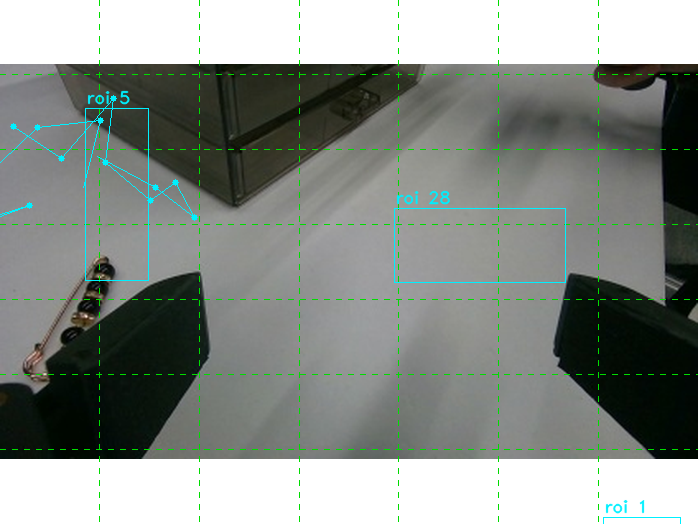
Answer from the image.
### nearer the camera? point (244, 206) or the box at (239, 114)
The box at (239, 114)

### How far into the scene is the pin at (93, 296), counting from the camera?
About 140 mm

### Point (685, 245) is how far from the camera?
About 1256 mm

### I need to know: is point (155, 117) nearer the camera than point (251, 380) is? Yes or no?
No

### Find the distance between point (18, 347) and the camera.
About 130 mm

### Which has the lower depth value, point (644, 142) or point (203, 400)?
Point (203, 400)

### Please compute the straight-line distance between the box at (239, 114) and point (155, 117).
About 54 mm

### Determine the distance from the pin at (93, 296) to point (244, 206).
About 82 mm

